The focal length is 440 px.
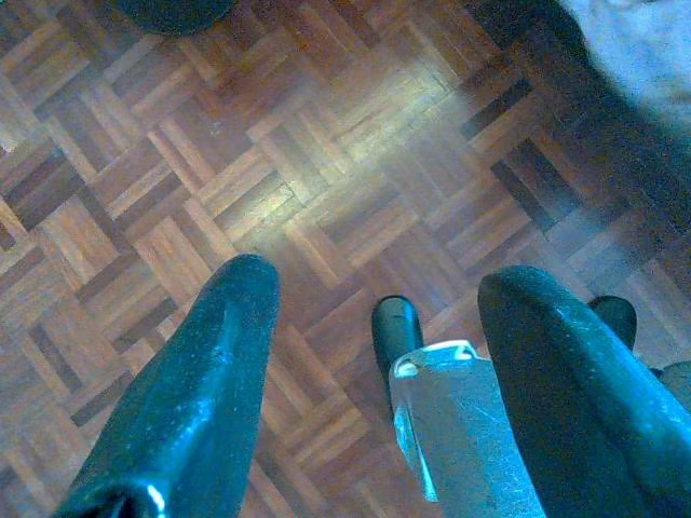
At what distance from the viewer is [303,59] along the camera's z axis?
0.679 metres

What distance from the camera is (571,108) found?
0.646 meters

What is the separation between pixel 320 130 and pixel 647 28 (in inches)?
17.37

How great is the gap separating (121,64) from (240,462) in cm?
80.0

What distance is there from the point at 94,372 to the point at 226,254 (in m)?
0.282

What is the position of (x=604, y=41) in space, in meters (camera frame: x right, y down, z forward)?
(0.359, -0.301, 0.604)

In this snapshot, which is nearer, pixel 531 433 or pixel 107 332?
pixel 531 433

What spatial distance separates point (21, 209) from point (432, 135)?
2.197 ft

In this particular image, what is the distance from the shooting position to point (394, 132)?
0.667m

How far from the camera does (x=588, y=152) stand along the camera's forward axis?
0.644 meters

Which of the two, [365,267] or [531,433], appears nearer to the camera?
[531,433]

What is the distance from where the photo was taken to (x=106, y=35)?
0.704m

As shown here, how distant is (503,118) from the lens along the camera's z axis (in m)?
0.657

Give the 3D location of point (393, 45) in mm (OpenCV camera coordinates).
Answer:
(72, -326, 672)

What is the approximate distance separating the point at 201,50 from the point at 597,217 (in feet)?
2.175

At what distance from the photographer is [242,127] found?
68.3 cm

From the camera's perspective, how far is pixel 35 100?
2.330 ft

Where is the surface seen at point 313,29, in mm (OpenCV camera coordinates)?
(-52, -356, 680)

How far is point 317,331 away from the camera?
66.7 cm

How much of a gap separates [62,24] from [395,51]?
54.5cm
